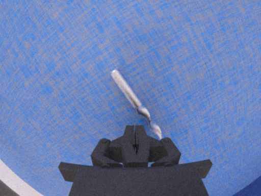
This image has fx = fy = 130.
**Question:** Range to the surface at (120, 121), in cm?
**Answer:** Close to 11.9 cm.

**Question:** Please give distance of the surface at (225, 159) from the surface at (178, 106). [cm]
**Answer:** Roughly 13.7 cm.

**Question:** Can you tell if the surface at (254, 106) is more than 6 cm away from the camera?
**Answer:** yes

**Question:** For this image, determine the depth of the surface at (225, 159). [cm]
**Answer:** 15.1 cm or so.

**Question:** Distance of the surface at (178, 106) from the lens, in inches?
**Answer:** Roughly 4.5 in.

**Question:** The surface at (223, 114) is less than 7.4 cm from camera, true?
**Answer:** no

